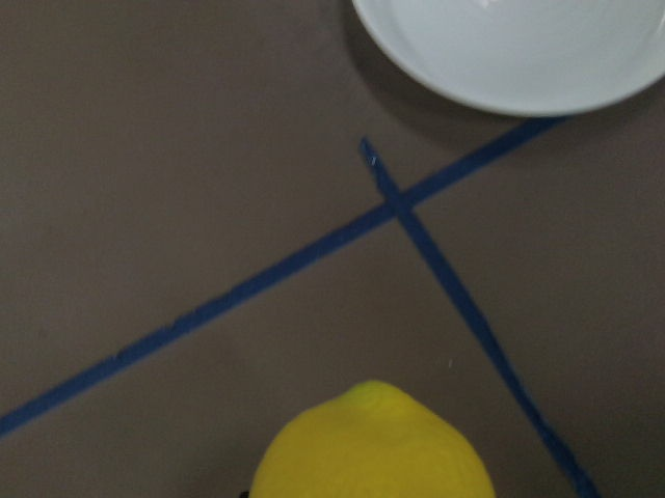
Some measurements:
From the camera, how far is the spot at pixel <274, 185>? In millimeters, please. 253 mm
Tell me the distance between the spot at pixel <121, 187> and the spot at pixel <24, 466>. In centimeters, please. 15.8 cm
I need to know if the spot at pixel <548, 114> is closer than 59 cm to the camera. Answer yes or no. yes
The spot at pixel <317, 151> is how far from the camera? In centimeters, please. 25.5 cm
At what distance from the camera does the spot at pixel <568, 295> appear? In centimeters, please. 24.9 cm
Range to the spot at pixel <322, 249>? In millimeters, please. 254 mm
